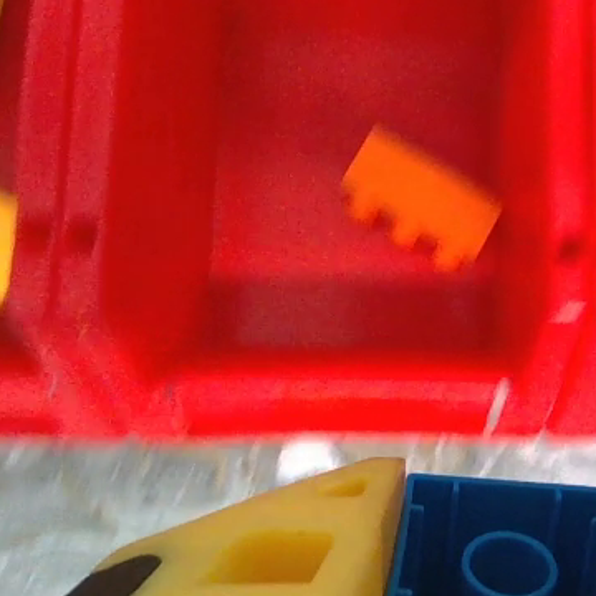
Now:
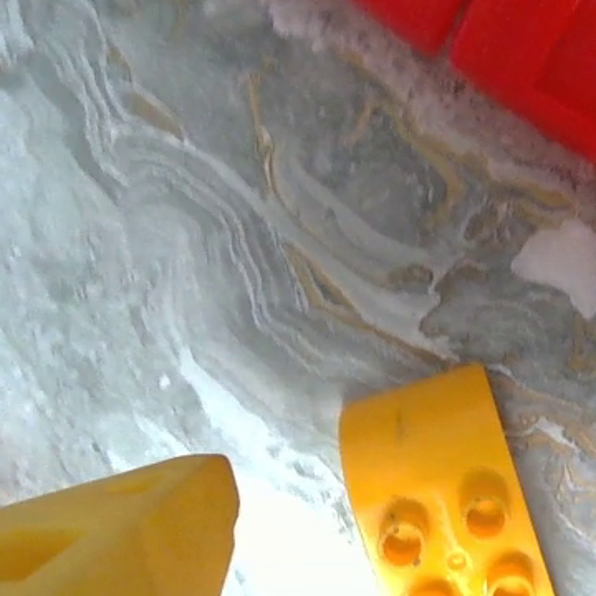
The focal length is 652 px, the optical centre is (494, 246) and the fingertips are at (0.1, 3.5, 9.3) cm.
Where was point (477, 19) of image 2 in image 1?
[132, 427]
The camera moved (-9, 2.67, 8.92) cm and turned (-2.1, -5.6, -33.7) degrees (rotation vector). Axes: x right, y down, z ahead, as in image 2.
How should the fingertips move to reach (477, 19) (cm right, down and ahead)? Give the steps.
Match in image 1: (132, 427)
Lens distortion: small
With the camera's turn undone = (132, 427) rotated by (2.1, 5.6, 33.7) degrees = (179, 194)
Shift in x = 179 - 477 = -298 px
Pixels from centre = 179 - 494 = -315 px
Depth = (focal length × move right - pixels from centre × move ahead) / shift = (652 × (-9) - (-315) × 8.92) / (-298) = (-5868 - (-2809.8)) / (-298) = -3058.2 / (-298) = 10.3 cm
Right of the camera = (x - centre x) × depth / focal length = (477 - 494) × 10.3 / 652 = -0.3 cm
Down from the camera = (y - centre y) × depth / focal length = (19 - 246) × 10.3 / 652 = -3.6 cm
From the fingertips = (right, down, depth) - fingertips = (-0.3, -3.6, 10.3) - (0.1, 3.5, 9.3) = (-0.4, -7.1, 1.0) cm
Is that point where the fingertips would close? no
